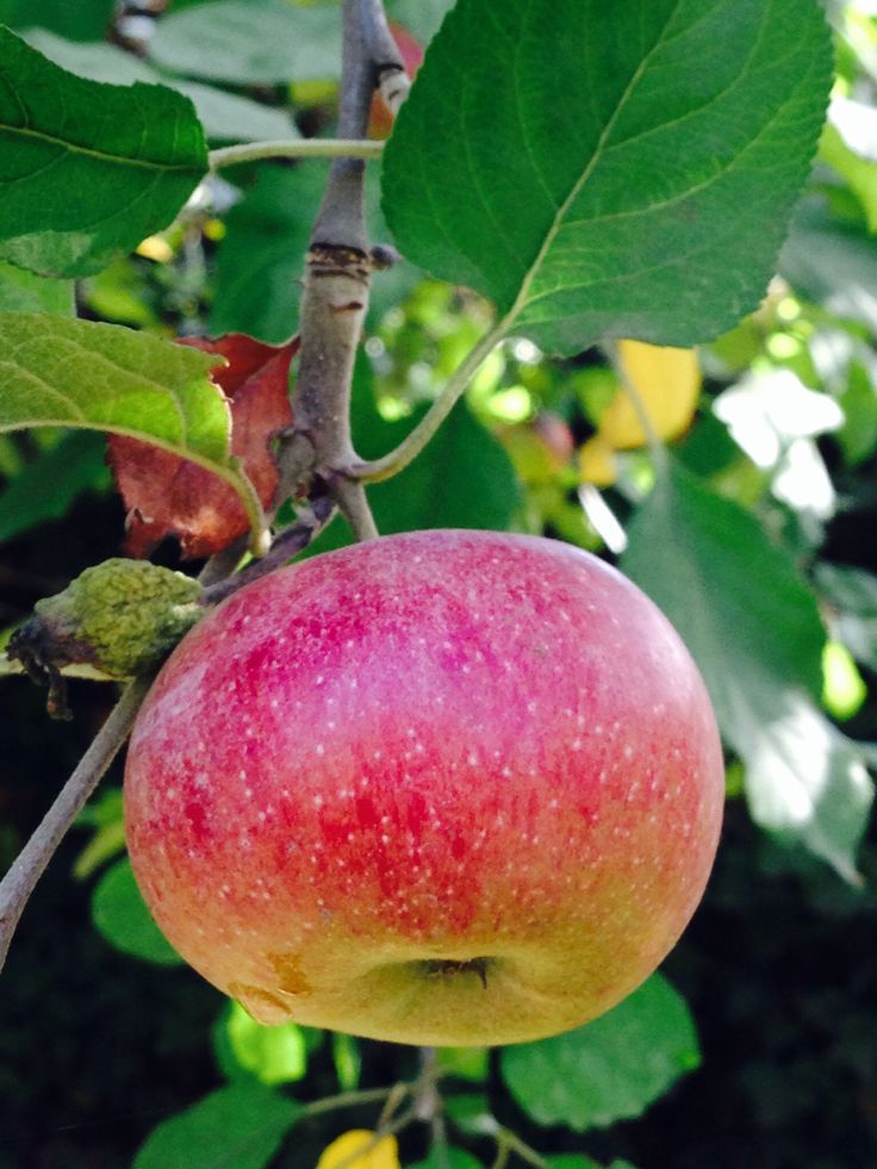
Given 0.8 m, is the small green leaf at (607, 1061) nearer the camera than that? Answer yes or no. Yes.
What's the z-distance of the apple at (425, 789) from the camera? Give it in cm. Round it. 22 cm.
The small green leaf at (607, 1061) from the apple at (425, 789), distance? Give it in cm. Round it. 18 cm.
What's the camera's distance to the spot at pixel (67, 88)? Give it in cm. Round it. 23 cm.
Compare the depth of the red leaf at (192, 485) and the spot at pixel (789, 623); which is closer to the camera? The red leaf at (192, 485).
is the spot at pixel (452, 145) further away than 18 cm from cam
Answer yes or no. Yes.
